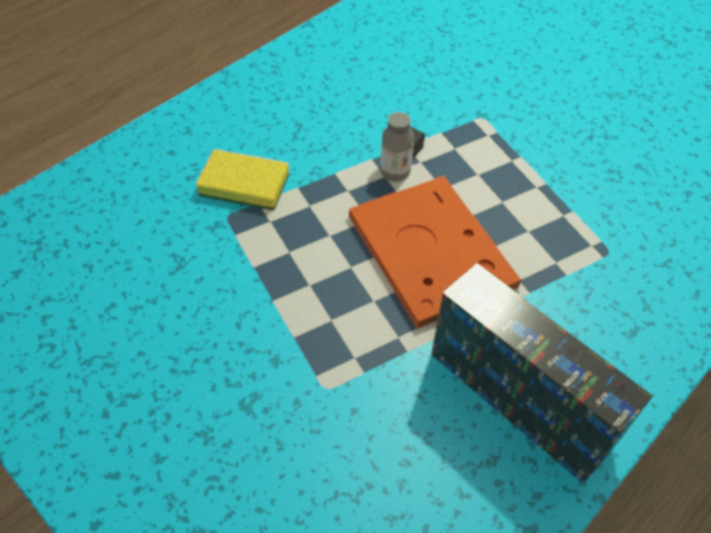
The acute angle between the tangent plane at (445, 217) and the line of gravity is 90 deg.
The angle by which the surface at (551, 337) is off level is 0 deg.
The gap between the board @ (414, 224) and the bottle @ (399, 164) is 2.9 cm.
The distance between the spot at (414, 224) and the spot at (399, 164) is 9.7 cm.
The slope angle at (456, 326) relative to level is 90 deg.
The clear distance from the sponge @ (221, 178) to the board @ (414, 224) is 10.1 cm.
